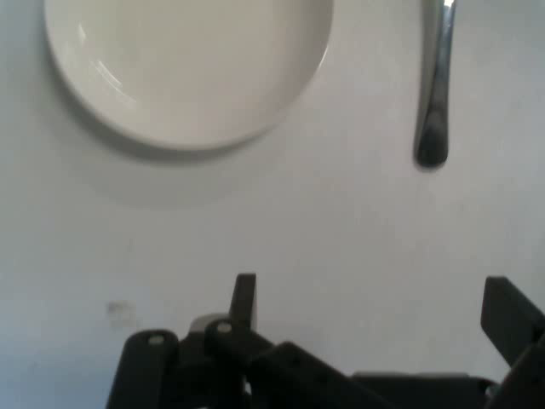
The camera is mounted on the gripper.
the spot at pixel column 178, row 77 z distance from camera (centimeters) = 34.5
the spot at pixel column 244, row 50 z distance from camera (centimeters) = 35.1
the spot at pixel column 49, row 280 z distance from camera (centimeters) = 33.7
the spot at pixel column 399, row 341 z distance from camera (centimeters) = 34.9
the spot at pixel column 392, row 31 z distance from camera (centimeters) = 36.4
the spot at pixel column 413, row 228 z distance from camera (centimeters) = 35.4
